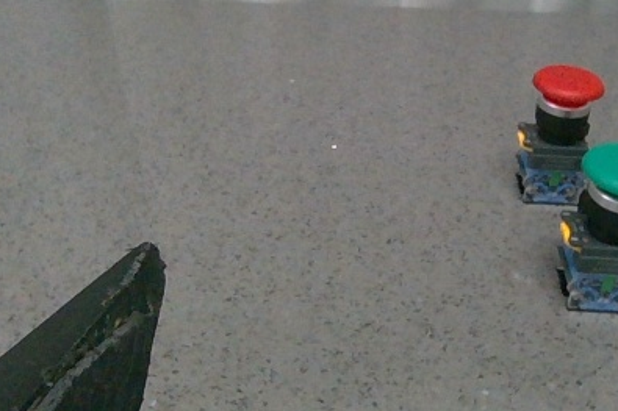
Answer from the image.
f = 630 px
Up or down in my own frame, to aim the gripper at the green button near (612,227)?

Down.

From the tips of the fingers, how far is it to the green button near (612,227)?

19.5 cm.

